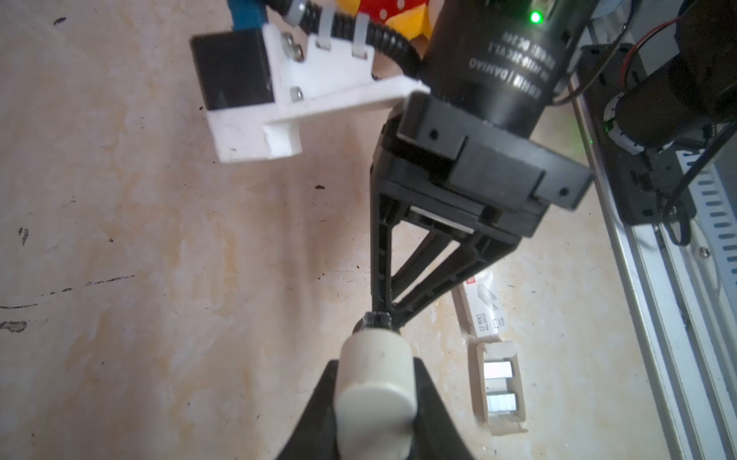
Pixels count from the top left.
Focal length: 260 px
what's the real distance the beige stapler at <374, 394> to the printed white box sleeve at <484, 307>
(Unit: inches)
7.6 inches

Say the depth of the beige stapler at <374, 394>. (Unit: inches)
2.5 inches

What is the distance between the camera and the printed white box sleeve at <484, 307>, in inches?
8.9 inches

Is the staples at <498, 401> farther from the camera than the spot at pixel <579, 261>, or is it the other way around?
the spot at pixel <579, 261>

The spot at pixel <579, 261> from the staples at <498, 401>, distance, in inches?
5.8 inches

